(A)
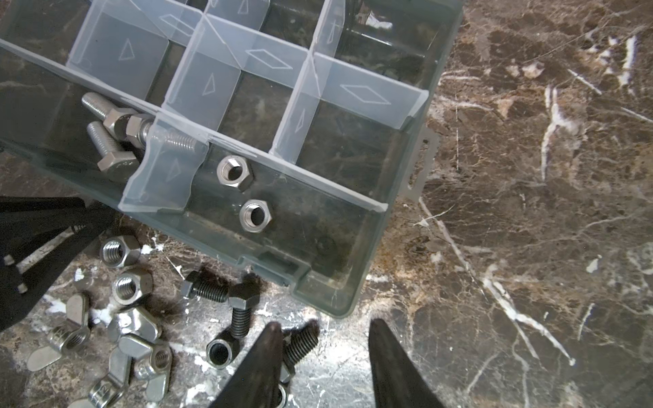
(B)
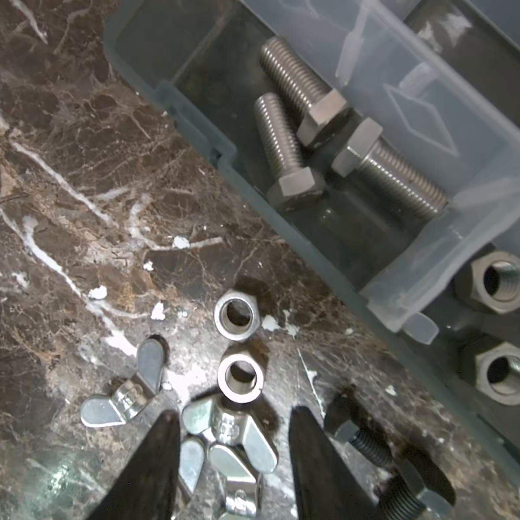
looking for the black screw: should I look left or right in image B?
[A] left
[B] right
B
